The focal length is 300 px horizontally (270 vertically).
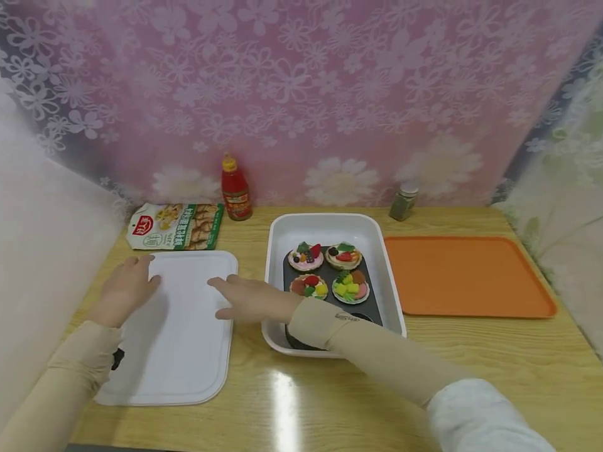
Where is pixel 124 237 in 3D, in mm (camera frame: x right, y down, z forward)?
(-465, 36, 760)

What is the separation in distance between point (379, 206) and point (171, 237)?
56.2 centimetres

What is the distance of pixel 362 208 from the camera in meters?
0.853

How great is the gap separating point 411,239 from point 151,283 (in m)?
0.606

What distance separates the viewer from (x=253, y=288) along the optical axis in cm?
49.1

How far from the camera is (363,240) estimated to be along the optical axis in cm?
74.3

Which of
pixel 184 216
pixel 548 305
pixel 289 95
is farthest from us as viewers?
pixel 184 216

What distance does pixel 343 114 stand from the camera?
0.605 meters

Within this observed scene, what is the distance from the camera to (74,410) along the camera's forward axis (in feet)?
1.221

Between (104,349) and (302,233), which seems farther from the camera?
(302,233)

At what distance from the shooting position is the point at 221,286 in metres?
0.507

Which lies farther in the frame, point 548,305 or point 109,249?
point 109,249

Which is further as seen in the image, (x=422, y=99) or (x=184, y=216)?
(x=184, y=216)

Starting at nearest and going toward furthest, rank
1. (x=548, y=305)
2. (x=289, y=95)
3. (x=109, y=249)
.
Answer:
(x=289, y=95) < (x=548, y=305) < (x=109, y=249)

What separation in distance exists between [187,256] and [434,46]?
2.183 feet

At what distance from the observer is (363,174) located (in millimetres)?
751

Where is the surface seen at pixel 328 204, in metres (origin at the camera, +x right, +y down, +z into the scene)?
(0.073, -0.066, 0.847)

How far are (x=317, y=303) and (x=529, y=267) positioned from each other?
0.537 m

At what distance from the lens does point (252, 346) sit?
55.7cm

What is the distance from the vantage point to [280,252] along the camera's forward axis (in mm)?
705

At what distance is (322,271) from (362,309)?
4.62 inches

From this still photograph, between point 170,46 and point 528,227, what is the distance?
0.848 metres

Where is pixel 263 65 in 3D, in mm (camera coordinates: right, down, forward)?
(-65, -309, 519)
